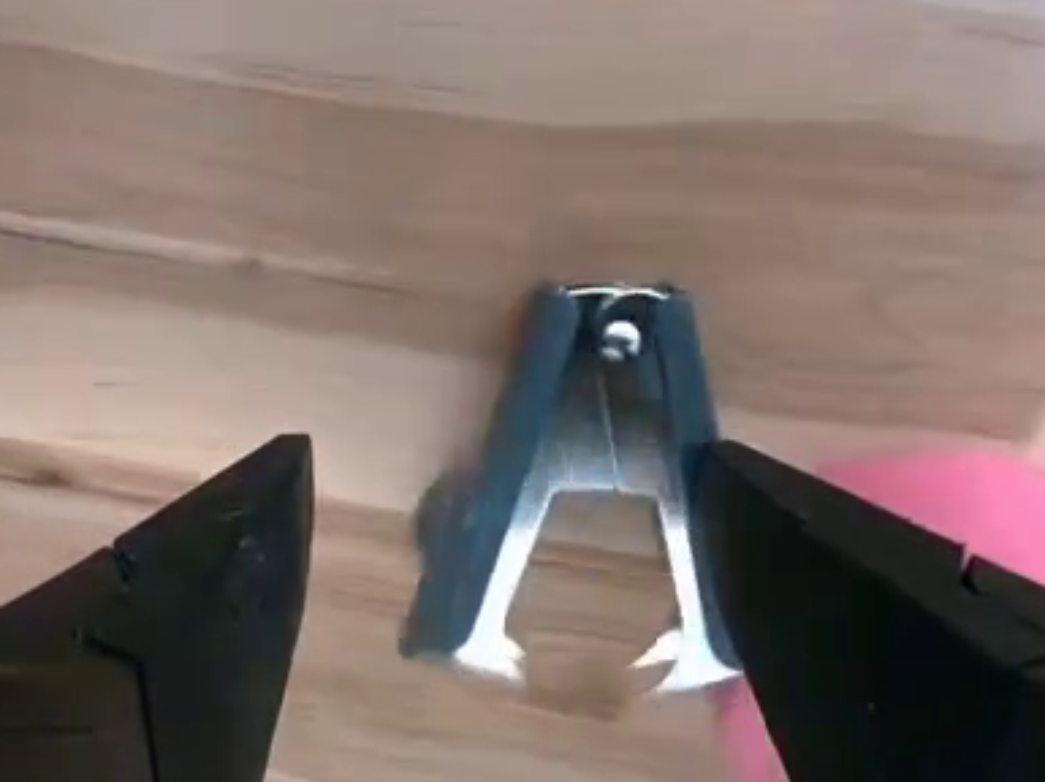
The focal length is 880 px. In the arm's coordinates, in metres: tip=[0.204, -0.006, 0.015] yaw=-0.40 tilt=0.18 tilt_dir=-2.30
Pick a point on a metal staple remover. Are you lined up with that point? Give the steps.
Metal staple remover: pixel (582, 473)
Going straight down, the gripper lands at: (503, 406)
Gap right in the image ≈ 0.012 m
Gap up in the image ≈ -0.012 m
Image right, in the arm's axes = (cos(yaw), sin(yaw)) = (cos(-0.40), sin(-0.40)) = (0.921, -0.389)
Image up, in the arm's axes = (-sin(yaw), cos(yaw)) = (0.389, 0.921)
Move = gap right × image right + gap up × image up = 0.012 × (0.921, -0.389) + (-0.012) × (0.389, 0.921) = (0.006, -0.016) m
Target = tip + move = (0.204, -0.006) + (0.006, -0.016) = (0.210, -0.022) m
Distance to move = √(0.006² + (-0.016)²) = 0.017 m
Lined up (within 0.02 m)? 0.017 < 0.02, so yes
